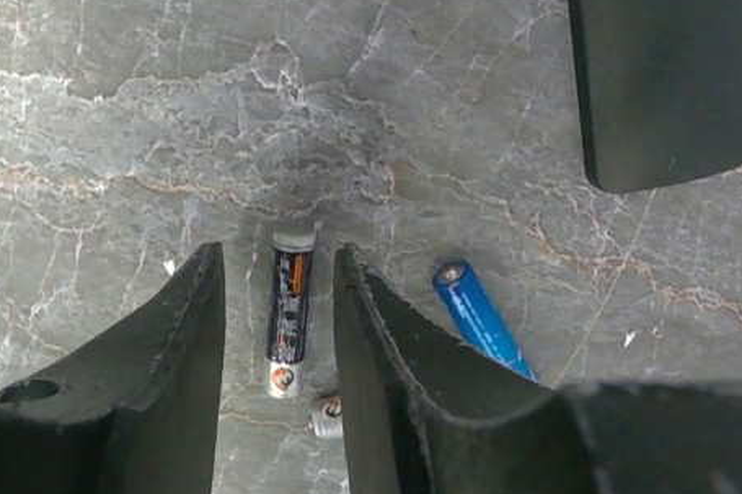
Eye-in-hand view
**Question:** To center the gripper on the bright blue battery at 480,321, go left or right?
(1) right
(2) left
**Answer:** 1

